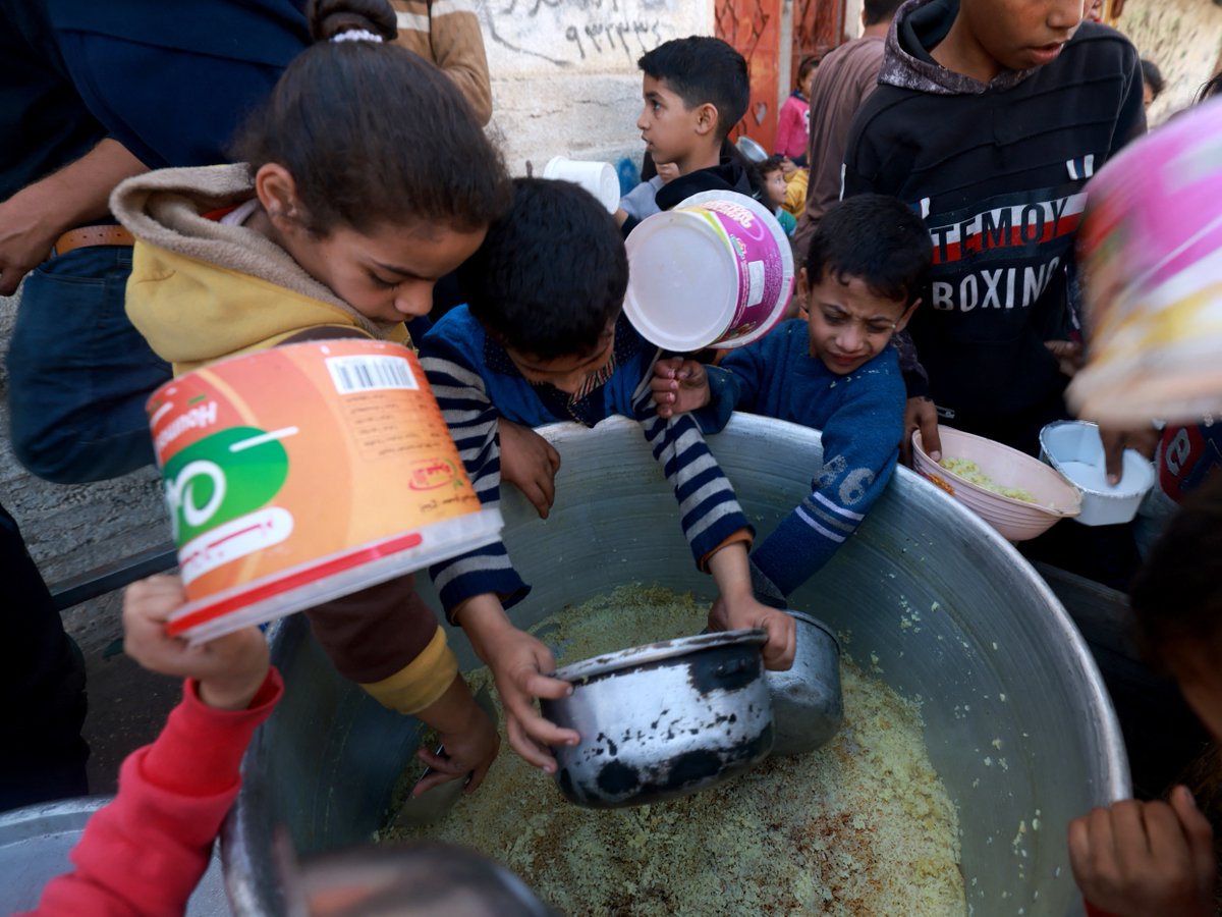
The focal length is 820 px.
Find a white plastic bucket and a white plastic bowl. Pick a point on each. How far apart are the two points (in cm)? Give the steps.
White plastic bucket: at (307, 481), depth ≈ 48.5 cm
White plastic bowl: at (1006, 476), depth ≈ 111.5 cm
Offset across the image ≈ 71.4 cm
Depth offset = 111.5 − 48.5 = 63.0 cm
Straight-line distance = √(offset across the image² + depth offset²) = √(71.4² + 63.0²) = 95.2 cm
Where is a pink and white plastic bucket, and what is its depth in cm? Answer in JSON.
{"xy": [708, 273], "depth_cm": 94.0}
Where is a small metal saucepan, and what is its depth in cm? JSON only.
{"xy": [664, 717], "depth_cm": 74.2}
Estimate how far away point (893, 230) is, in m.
1.050
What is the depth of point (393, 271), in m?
0.684
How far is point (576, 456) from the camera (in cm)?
108.5
